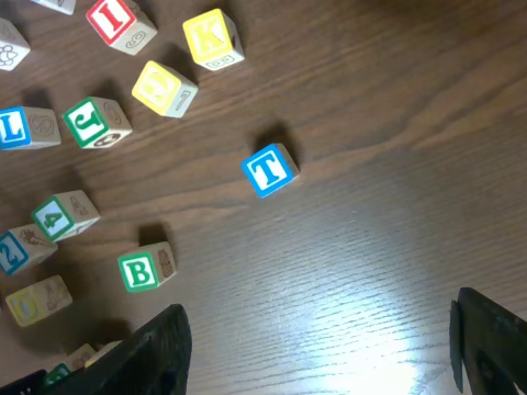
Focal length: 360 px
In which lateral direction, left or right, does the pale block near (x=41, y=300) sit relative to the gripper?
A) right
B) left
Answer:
B
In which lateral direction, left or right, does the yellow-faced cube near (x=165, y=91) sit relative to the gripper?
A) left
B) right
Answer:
A
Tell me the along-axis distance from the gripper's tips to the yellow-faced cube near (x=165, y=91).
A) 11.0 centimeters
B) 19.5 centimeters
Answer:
B
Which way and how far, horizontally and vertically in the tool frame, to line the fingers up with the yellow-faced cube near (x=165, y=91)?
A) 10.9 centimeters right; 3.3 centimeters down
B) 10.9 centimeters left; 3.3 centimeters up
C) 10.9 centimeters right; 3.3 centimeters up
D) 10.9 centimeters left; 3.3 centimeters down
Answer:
B
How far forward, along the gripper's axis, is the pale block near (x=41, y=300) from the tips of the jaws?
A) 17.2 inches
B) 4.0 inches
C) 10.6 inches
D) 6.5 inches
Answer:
D
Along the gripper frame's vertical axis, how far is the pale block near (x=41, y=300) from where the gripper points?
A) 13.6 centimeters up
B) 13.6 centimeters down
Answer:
B
